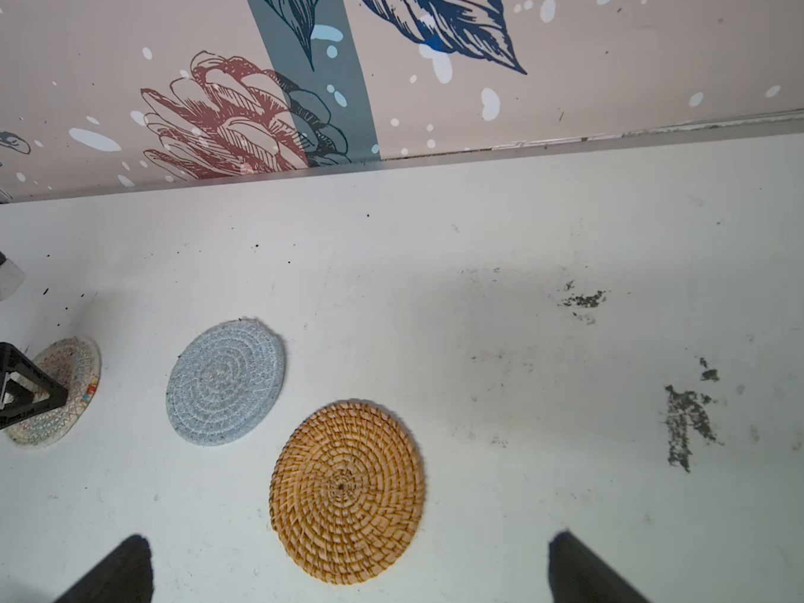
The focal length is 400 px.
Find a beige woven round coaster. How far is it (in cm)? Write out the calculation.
Location: (345, 495)
Edge pixels: (288, 552), (406, 434)
Span in the image = √((406 − 288)² + (552 − 434)²) = 167 px
Physical span ≈ 10.6 cm
Distance = focal length × physical span ÷ span in the image = 400 × 10.6 ÷ 167 = 25.4 cm
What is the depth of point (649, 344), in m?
0.260
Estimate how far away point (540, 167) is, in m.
0.351
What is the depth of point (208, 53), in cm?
39.1
